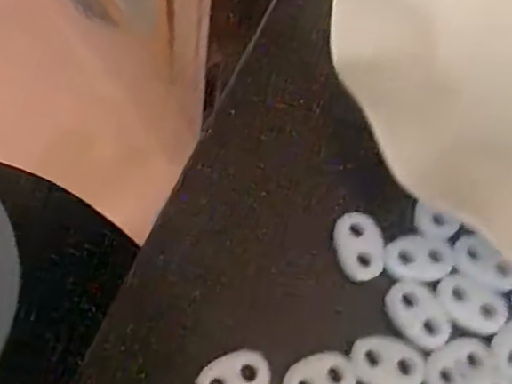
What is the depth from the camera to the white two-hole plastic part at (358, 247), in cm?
21.4
